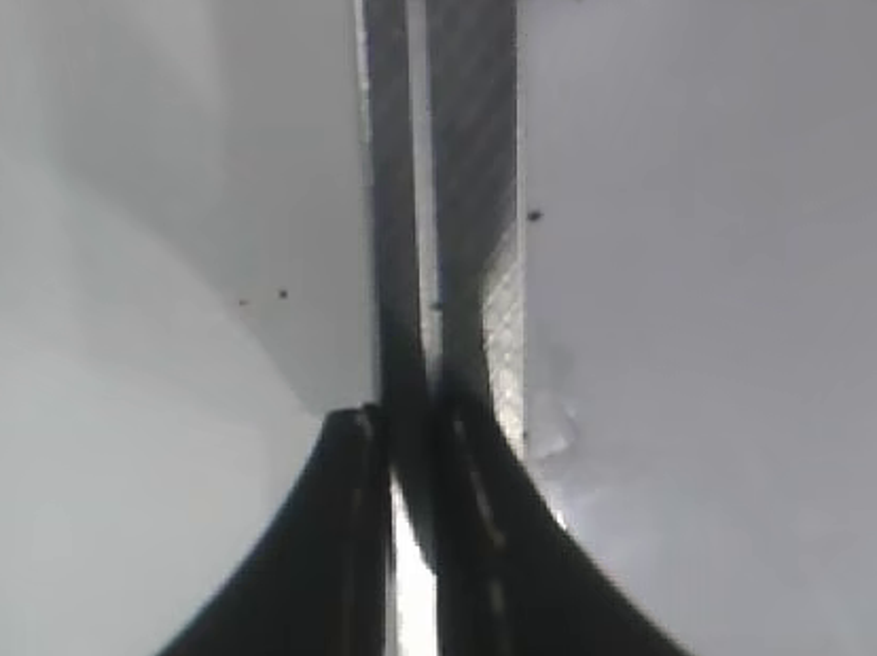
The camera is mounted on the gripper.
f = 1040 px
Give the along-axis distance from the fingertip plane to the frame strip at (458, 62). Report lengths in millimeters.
12 millimeters
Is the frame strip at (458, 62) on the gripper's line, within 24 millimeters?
No
